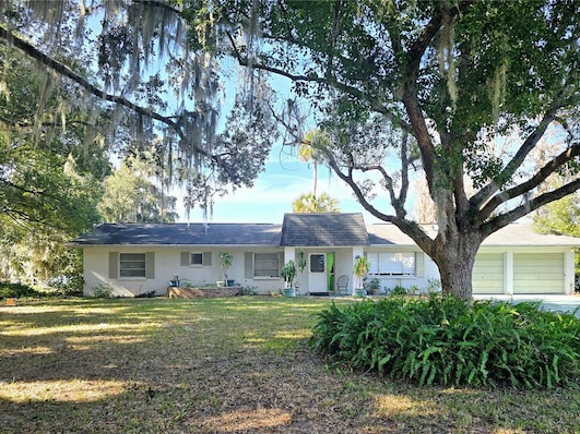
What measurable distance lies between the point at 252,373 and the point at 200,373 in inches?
26.5

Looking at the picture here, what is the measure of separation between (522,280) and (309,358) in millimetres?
16011

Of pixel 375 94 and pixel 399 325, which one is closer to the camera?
pixel 399 325

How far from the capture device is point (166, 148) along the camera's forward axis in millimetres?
8543

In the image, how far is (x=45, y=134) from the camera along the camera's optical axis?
1018cm

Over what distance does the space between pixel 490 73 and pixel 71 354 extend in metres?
7.47

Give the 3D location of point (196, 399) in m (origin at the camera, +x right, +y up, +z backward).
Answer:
(-0.99, -1.93, -4.47)

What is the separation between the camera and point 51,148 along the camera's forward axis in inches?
517

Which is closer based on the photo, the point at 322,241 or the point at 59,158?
the point at 59,158

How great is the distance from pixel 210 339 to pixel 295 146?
4.04 meters

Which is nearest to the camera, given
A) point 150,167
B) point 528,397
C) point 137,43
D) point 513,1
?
point 528,397

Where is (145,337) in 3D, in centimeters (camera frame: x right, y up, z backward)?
(-267, -224, -789)

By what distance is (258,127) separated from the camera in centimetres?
868

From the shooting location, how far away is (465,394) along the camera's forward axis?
4553 millimetres

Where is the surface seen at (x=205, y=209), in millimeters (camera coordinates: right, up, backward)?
(-1923, 163, -9720)

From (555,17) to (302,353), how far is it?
6268 millimetres

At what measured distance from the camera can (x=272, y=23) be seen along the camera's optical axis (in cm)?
661

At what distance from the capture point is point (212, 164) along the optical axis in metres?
8.82

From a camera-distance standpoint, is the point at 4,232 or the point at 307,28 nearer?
the point at 307,28

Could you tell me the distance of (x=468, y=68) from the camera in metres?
6.34

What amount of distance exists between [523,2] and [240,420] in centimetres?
584

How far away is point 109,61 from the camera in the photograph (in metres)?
7.12

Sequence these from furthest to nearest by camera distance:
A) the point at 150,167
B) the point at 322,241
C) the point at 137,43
the point at 322,241 > the point at 150,167 > the point at 137,43
